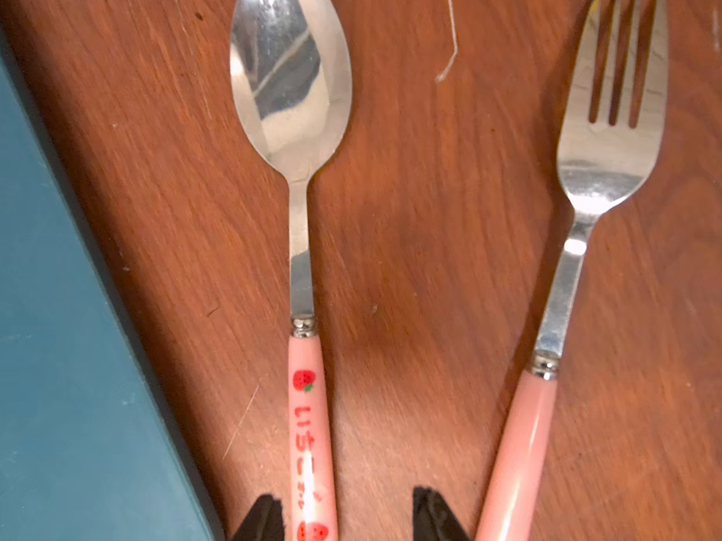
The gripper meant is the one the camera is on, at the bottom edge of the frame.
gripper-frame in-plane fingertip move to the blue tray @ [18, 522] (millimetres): 131 to the left, 53 down
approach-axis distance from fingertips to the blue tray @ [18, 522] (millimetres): 35
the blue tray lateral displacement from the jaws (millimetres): 131 to the left
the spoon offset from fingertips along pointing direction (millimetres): 58
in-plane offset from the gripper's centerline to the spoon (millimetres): 19 to the left, 94 up
